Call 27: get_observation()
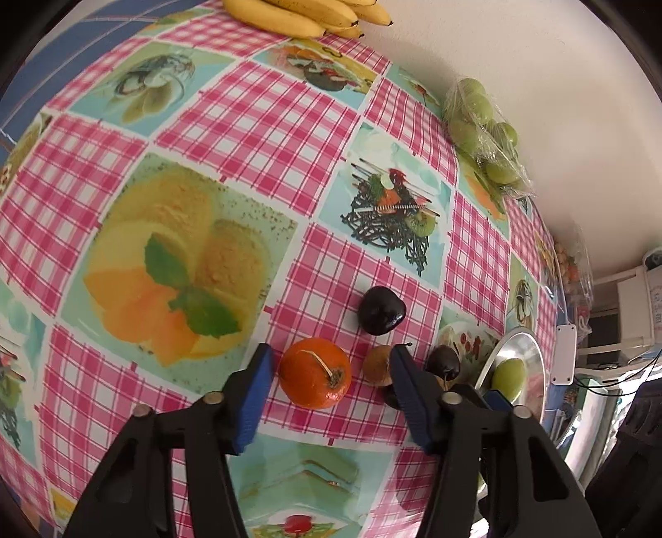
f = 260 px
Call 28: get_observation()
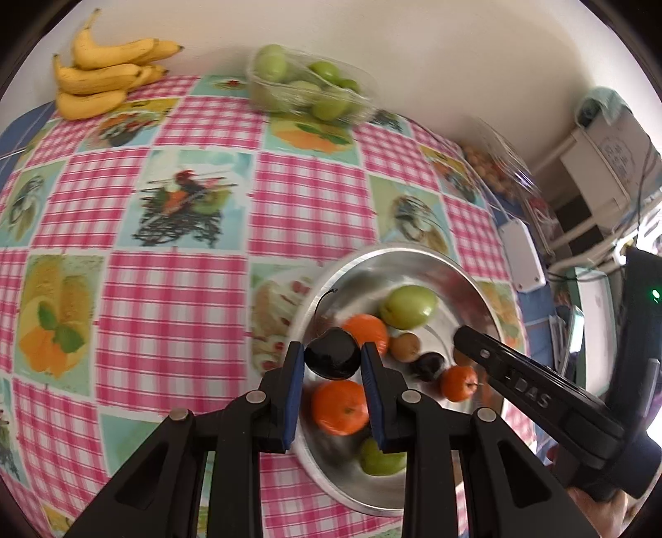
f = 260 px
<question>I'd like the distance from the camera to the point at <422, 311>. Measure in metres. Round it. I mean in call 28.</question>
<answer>0.20</answer>
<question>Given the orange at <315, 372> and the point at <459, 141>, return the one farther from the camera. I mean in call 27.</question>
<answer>point at <459, 141></answer>
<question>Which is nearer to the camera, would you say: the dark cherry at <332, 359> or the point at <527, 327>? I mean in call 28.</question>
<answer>dark cherry at <332, 359></answer>
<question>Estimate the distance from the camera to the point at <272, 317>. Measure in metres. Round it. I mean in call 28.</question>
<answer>0.19</answer>
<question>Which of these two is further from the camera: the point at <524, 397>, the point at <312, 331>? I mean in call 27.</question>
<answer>point at <524, 397></answer>
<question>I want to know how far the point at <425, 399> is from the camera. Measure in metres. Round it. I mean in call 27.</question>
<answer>0.07</answer>
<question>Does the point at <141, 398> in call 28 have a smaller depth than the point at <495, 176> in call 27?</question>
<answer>yes</answer>
